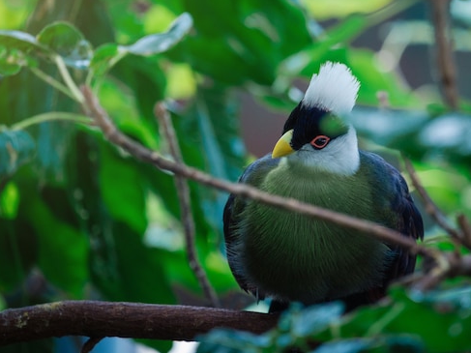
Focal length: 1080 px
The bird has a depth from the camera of 0.920m.
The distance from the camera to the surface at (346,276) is 0.891m.
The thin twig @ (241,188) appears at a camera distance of 0.652m.
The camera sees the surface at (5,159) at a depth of 0.826m.
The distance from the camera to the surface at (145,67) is 1.086m.
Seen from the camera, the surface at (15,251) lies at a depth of 1.026m.
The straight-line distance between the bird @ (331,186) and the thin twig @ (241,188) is 0.275m.
